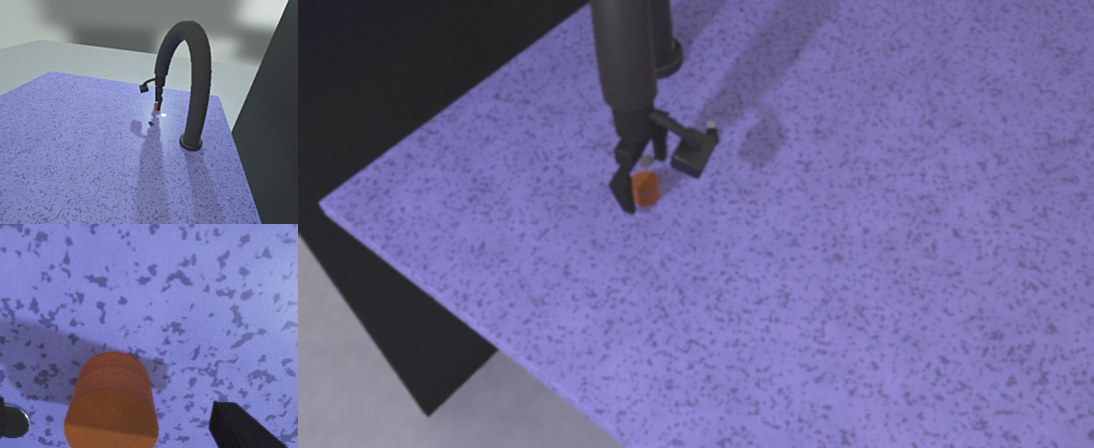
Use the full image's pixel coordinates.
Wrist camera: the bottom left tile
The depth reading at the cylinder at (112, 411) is 0.087 m.
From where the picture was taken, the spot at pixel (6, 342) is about 0.103 m away.
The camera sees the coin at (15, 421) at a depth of 0.119 m.
